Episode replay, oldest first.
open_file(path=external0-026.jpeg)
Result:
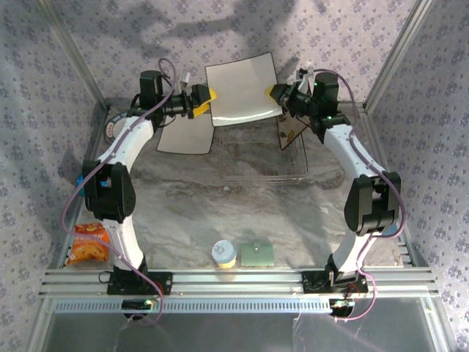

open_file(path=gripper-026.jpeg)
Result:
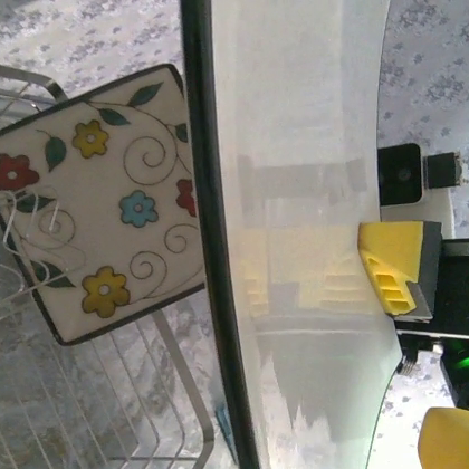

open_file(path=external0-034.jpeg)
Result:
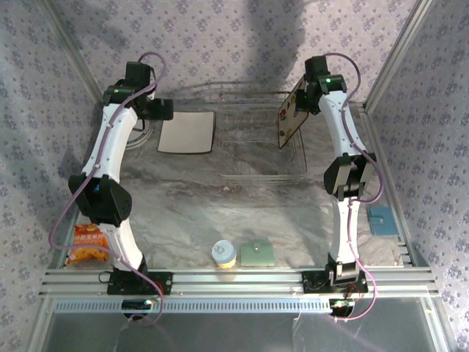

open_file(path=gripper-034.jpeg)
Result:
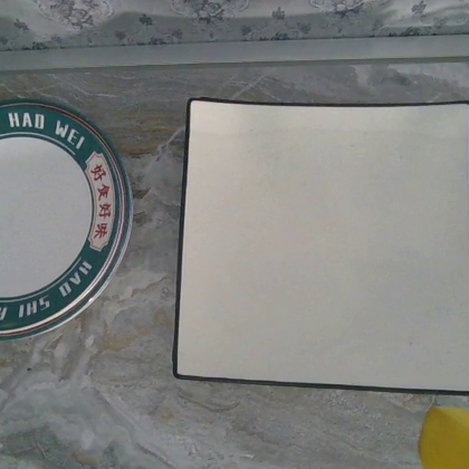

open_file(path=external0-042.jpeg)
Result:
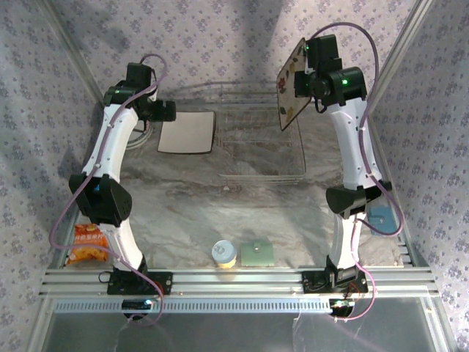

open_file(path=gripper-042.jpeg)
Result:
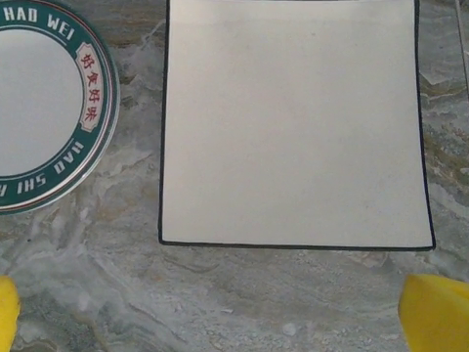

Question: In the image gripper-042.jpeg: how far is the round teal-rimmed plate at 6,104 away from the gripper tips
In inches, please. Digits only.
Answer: 12.1

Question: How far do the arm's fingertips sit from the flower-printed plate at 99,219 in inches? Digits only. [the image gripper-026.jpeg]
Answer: 14.0

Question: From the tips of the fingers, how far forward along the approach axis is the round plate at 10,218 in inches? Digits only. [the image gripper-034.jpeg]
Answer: 10.3

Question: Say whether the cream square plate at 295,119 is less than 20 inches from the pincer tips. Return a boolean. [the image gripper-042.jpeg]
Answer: True

